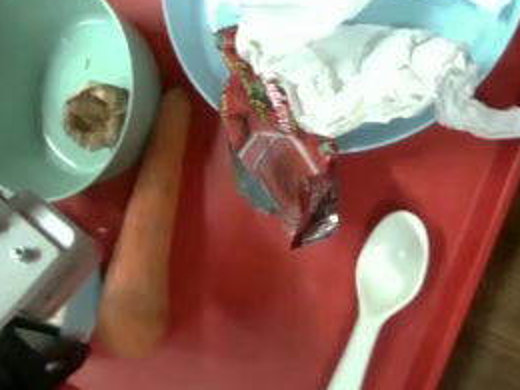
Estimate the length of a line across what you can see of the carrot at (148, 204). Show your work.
Physical size ≈ 14.1 cm
Opposite edges: (127, 357), (164, 94)
Size in pixels = √((164 - 127)² + (357 - 94)²) = 266 px
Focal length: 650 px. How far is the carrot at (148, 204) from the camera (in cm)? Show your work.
Distance from the camera = focal length · physical size / size in pixels = 650 · 14.1 / 266 = 34.5 cm
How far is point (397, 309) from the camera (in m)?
0.316
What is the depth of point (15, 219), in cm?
24.9
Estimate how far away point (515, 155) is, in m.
0.289
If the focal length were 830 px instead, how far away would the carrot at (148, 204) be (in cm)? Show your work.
Distance from the camera = focal length · physical size / size in pixels = 830 · 14.1 / 266 = 44.0 cm
